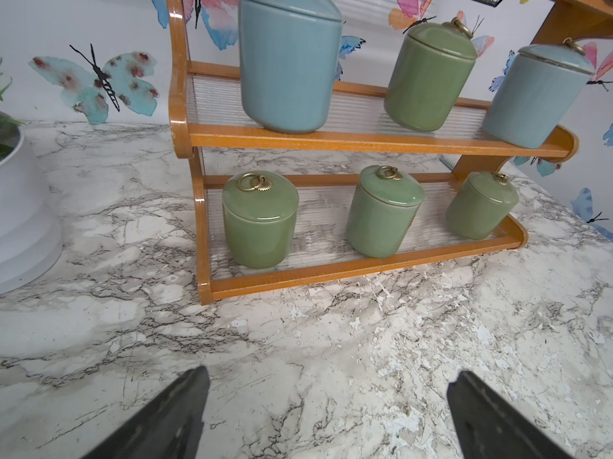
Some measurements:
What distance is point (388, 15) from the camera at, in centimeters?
Depth: 48.2 centimeters.

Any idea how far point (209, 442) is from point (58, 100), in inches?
I'd say 19.6 inches.

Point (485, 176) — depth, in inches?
Roughly 14.0 inches from the viewpoint.

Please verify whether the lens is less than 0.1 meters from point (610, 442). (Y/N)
N

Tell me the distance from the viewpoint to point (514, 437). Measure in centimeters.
5.9 centimeters or so.

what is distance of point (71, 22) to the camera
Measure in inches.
I'd estimate 14.6 inches.

